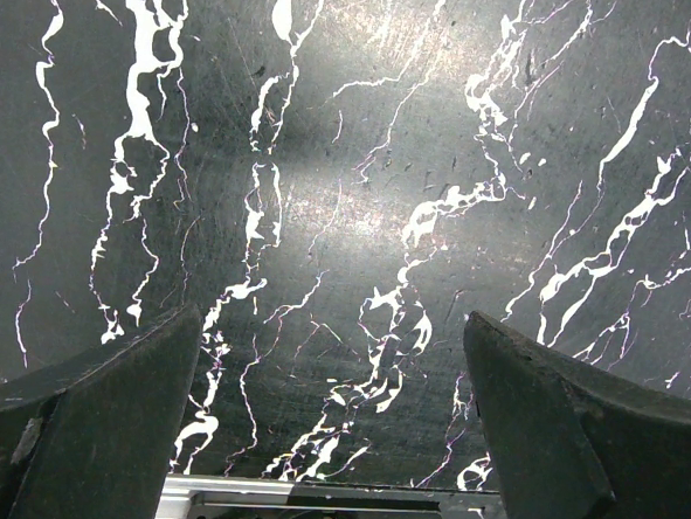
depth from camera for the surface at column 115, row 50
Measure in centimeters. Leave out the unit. 19.0
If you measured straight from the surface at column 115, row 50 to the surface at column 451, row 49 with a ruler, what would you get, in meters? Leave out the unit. 0.152
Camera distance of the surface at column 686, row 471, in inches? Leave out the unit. 2.2
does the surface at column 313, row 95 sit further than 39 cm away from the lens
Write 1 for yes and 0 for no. 0
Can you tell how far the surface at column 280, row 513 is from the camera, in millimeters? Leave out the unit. 330
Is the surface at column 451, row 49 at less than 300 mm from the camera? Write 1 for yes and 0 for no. 1
